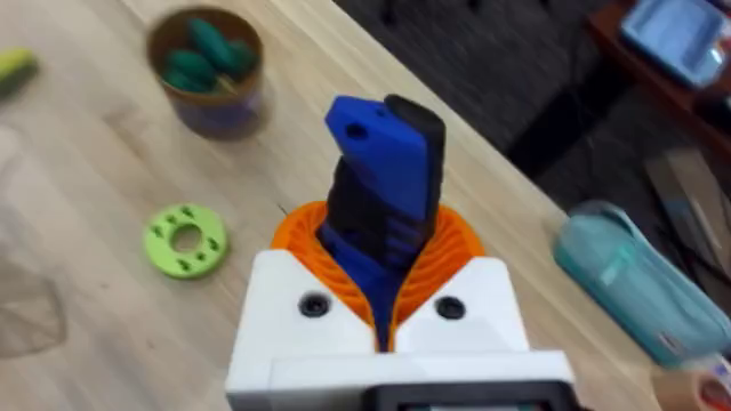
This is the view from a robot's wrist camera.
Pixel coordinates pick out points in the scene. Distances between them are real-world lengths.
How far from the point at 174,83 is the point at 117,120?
My estimate is 116 mm.

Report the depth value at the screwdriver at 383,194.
It's 171 mm away.

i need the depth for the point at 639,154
Approximately 2180 mm.

